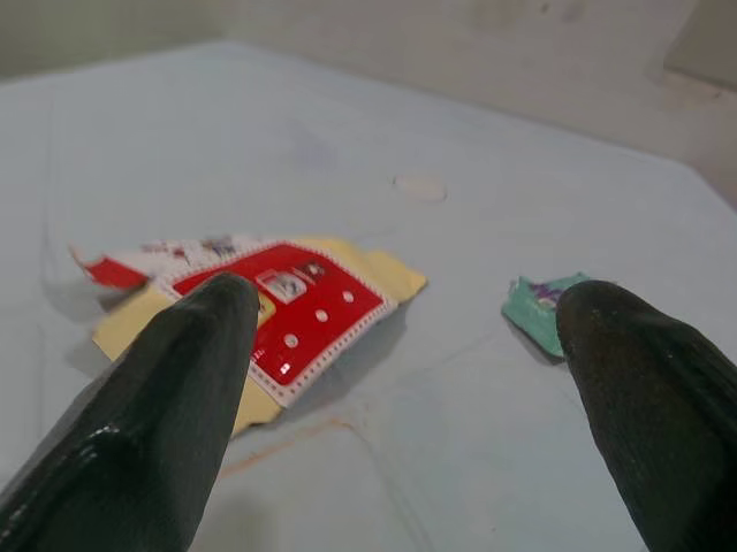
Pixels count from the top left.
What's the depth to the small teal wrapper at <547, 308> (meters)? Its depth is about 0.287 m.
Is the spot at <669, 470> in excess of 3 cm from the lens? yes
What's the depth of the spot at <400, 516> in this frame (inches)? Roughly 6.6 in from the viewpoint.
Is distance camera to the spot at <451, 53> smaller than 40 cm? no
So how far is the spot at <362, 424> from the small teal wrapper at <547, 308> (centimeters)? roughly 15.1 cm
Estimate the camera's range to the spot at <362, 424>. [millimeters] The camera is 195 mm from the spot at <362, 424>.
